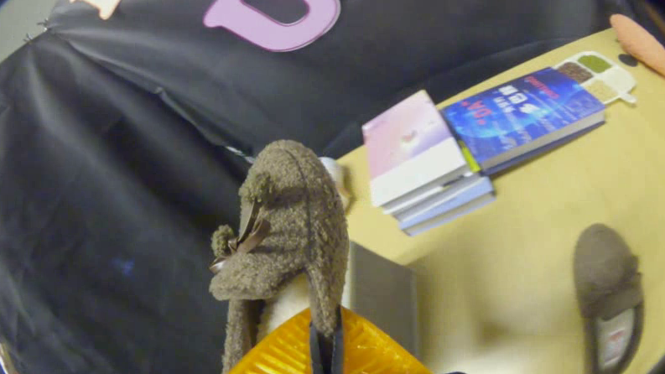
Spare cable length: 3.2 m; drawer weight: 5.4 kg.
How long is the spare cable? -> The spare cable is 3.2 m long.
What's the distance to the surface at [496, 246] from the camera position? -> 31.9cm
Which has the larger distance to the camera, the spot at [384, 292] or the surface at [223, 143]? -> the surface at [223, 143]
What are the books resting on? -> The books are on the table.
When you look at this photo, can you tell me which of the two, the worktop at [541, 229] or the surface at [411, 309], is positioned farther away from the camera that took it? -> the surface at [411, 309]
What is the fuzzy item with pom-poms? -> It is a shoe.
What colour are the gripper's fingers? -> Orange and black
